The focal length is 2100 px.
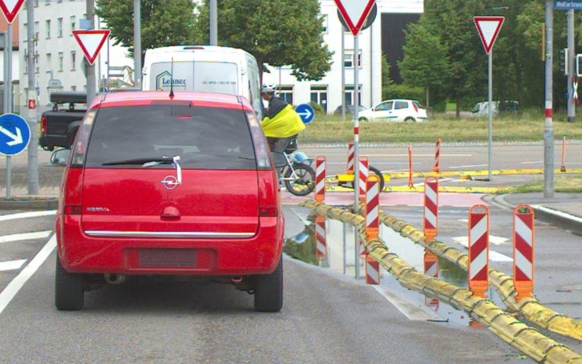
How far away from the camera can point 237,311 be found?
603 inches

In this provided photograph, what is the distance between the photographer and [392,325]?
14564 mm

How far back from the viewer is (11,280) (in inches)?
698

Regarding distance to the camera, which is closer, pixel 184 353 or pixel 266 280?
pixel 184 353

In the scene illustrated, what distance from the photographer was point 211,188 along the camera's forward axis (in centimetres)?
1487

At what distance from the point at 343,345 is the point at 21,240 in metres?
9.79

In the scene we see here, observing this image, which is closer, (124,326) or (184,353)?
(184,353)

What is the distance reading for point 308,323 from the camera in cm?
1471

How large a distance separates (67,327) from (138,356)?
5.58 feet

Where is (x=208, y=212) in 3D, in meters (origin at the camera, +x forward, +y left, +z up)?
(14.87, 0.59, -0.22)

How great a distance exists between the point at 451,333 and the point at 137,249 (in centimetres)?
233

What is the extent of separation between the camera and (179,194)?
1485 centimetres

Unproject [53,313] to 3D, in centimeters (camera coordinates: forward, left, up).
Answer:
(1497, 169, -93)

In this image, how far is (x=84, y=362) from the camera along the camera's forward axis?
1223 cm

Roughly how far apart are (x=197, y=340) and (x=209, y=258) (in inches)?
63.6

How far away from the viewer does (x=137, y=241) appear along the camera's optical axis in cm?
1485

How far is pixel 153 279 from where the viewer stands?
15306mm

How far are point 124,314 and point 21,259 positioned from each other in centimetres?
503

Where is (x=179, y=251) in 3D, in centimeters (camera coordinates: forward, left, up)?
(1473, 78, -48)

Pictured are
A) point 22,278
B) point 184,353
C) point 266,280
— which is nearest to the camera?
point 184,353

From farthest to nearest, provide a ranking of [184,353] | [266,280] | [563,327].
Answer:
[266,280] → [563,327] → [184,353]

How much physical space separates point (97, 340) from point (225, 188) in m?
2.00

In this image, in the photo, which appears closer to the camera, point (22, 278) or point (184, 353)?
point (184, 353)
